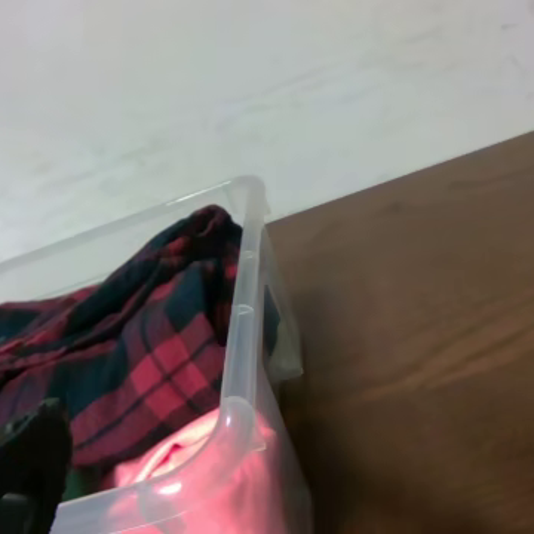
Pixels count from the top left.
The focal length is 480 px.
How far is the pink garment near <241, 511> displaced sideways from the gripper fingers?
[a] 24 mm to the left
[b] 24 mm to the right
[a] 24 mm to the left

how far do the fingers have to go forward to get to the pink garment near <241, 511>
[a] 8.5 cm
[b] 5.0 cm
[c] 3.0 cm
[b] 5.0 cm

